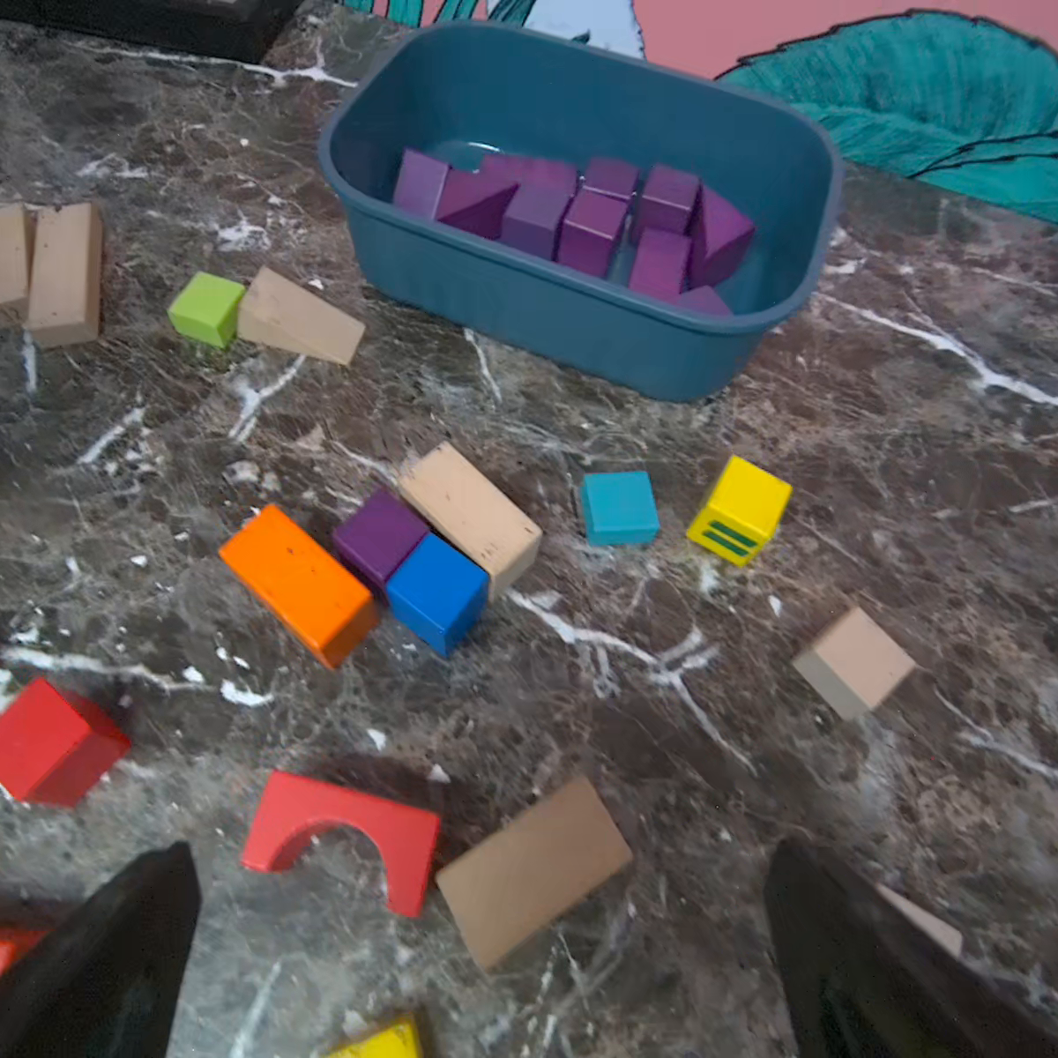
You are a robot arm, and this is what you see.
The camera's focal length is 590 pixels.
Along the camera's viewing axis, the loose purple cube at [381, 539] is 24 centimeters out.
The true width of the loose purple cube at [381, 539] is 3 centimeters.
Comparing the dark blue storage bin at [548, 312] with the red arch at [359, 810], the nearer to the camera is the red arch.
